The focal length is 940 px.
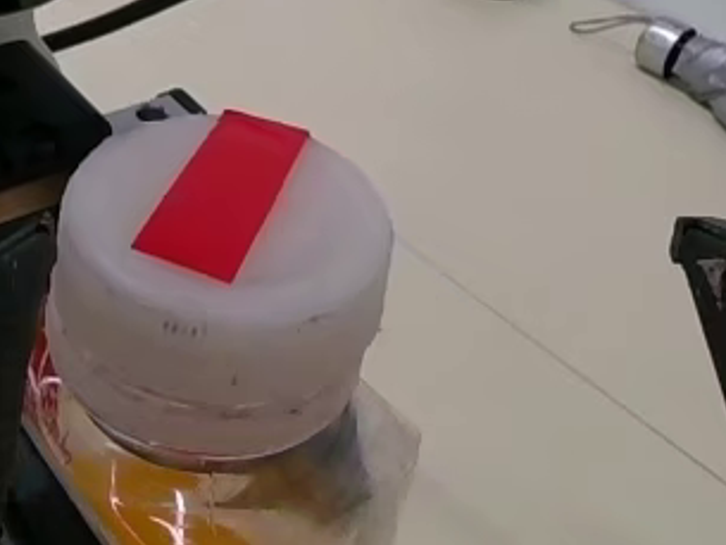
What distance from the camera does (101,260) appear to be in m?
0.109

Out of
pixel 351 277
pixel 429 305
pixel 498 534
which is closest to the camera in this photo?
pixel 351 277

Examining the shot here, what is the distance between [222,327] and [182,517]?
0.099ft

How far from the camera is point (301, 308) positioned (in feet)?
0.350

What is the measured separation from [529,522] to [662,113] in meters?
0.327

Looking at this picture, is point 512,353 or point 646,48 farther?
point 646,48

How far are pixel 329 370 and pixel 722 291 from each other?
4.4 centimetres

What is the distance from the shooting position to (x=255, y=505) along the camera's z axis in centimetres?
12.2

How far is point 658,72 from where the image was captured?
23.29 inches

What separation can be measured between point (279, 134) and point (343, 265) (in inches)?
1.06

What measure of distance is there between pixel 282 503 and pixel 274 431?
0.013 metres

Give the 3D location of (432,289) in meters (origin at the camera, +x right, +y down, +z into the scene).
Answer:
(0.027, 0.006, 0.386)

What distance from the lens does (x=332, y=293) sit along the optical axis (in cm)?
10.8

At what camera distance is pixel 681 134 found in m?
0.541

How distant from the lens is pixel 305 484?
126mm

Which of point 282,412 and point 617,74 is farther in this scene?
point 617,74

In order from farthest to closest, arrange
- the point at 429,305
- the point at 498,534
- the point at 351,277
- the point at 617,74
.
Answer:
1. the point at 617,74
2. the point at 429,305
3. the point at 498,534
4. the point at 351,277

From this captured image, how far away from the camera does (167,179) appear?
12.1cm

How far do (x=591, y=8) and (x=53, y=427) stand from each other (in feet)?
2.003

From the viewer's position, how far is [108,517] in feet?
0.404

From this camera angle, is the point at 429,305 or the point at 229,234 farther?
the point at 429,305

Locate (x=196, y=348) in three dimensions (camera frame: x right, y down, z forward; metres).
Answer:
(-0.019, 0.009, 0.105)

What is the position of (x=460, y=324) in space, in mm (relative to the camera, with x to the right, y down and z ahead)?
(37, 20, 373)
